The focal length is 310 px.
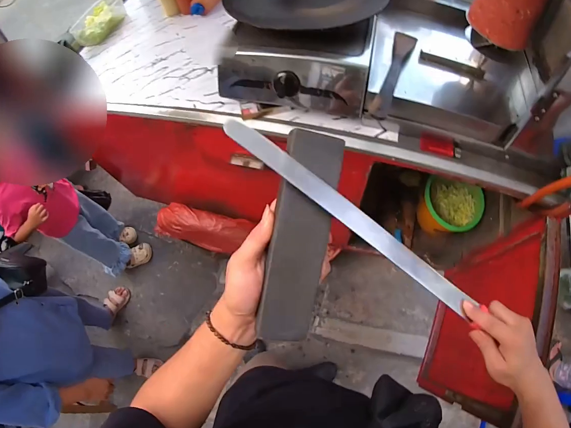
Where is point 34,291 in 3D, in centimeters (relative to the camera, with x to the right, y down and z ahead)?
(-72.5, 22.6, 66.1)

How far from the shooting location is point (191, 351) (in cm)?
32.1

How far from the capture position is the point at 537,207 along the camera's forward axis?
55.5 centimetres

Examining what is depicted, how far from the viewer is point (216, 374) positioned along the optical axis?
31.4 centimetres

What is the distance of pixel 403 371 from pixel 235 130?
1.575m

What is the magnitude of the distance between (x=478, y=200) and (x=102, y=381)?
1.392 metres

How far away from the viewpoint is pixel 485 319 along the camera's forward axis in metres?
0.294

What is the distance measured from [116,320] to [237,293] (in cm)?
155.7

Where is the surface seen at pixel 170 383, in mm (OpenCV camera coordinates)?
(-135, 199, 308)

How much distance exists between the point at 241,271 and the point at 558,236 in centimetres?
62.7

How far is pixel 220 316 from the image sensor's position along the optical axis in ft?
1.012

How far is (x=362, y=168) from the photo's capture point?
61.0cm

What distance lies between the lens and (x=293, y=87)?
1.645 feet

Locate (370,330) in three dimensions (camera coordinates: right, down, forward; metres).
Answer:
(0.367, 0.508, 1.257)

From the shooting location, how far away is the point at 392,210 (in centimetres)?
118.5

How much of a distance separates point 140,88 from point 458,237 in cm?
120.3

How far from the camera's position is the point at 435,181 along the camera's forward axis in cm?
102.5
